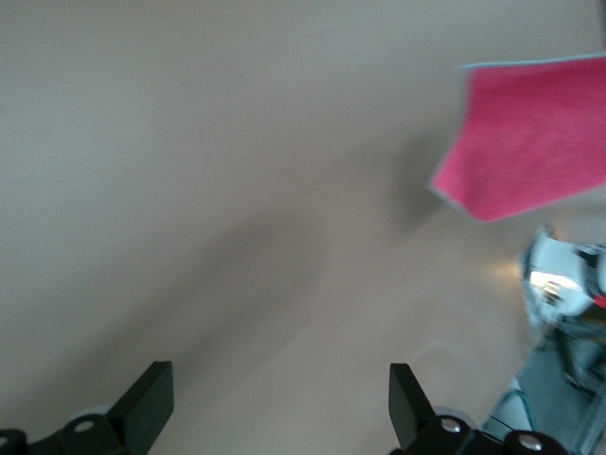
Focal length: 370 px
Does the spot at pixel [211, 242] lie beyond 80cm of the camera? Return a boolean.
False
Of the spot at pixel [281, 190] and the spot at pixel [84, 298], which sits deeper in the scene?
The spot at pixel [281, 190].
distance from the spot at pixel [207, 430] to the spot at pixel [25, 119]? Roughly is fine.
43cm.
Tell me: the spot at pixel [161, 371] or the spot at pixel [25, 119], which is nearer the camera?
The spot at pixel [161, 371].
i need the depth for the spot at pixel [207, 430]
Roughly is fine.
49cm.
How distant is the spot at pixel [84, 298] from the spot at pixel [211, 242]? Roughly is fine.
16cm.
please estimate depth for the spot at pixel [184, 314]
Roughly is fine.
47cm.
